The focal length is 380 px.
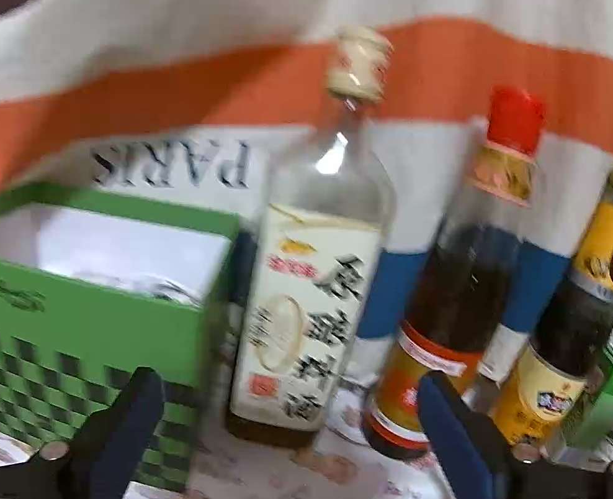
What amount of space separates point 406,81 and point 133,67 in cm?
15.8

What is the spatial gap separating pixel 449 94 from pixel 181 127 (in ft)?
0.595

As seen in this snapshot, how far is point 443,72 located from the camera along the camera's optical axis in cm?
18.9

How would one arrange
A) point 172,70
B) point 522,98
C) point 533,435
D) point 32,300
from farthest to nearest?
point 533,435 > point 172,70 > point 522,98 > point 32,300

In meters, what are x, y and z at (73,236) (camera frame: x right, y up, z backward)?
(-0.181, 0.012, -0.258)

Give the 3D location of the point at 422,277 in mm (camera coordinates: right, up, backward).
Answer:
(73, -17, -230)

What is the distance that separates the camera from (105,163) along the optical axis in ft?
0.840

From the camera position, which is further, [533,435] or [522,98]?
[533,435]

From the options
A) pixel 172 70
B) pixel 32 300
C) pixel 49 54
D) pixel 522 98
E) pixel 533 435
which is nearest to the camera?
pixel 32 300

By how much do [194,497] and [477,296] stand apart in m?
0.227

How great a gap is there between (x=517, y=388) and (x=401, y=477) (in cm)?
11.0

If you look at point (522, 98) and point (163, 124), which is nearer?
point (522, 98)

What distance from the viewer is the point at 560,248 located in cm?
22.0

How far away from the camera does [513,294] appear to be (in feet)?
0.807

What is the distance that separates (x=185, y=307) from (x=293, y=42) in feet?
0.649

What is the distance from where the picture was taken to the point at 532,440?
0.232 m

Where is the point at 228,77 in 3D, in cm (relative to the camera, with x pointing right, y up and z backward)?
(-5.2, 11.7, -23.6)

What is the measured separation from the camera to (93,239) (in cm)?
25.9

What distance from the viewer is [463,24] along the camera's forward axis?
0.581ft

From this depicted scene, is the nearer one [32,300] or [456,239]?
[32,300]

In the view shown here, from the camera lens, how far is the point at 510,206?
196mm

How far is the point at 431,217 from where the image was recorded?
0.219 m

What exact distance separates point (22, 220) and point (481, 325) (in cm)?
33.5
